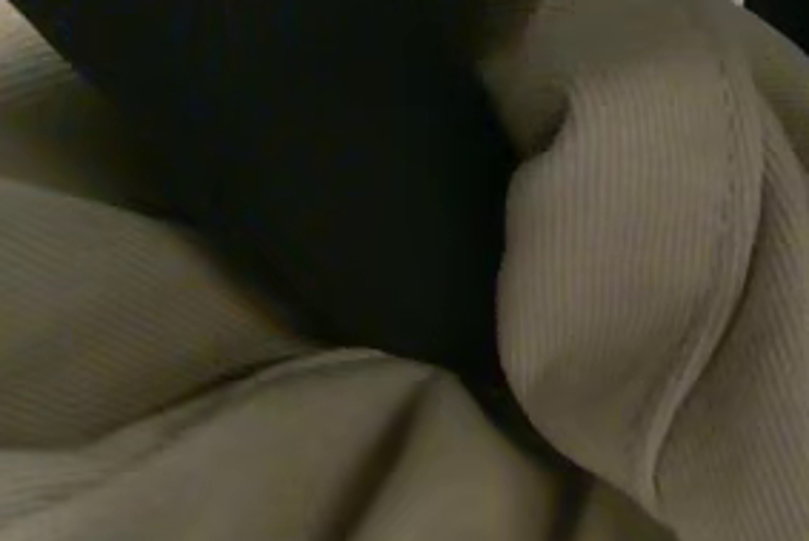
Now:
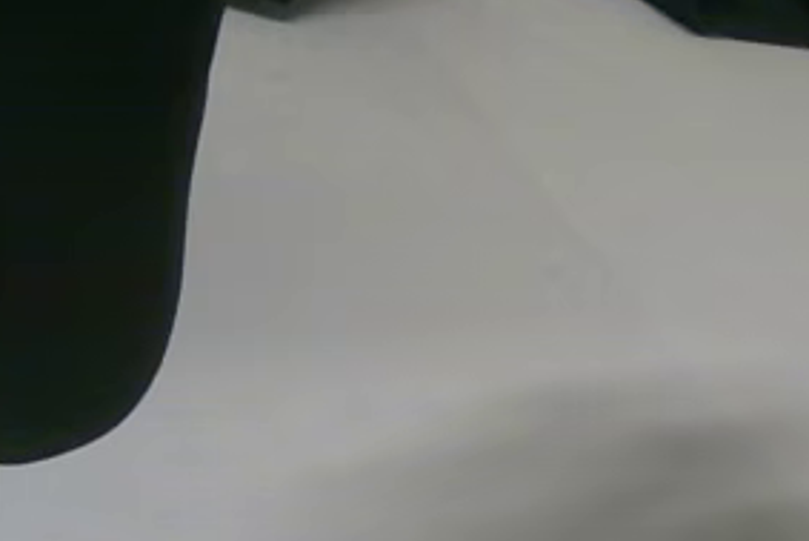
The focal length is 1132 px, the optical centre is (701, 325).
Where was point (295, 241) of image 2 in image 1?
out of view
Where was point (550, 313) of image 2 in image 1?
out of view
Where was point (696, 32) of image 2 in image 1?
out of view
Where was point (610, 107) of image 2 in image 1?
out of view
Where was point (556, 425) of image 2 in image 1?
out of view
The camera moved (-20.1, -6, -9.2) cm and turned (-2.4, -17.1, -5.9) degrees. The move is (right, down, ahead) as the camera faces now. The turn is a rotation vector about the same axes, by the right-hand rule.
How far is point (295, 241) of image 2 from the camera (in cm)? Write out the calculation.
Same point in image 1: out of view, so can't triangulate
Depth ≈ 25.7 cm
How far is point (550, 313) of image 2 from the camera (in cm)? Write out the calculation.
Same point in image 1: out of view, so can't triangulate
Depth ≈ 27.3 cm
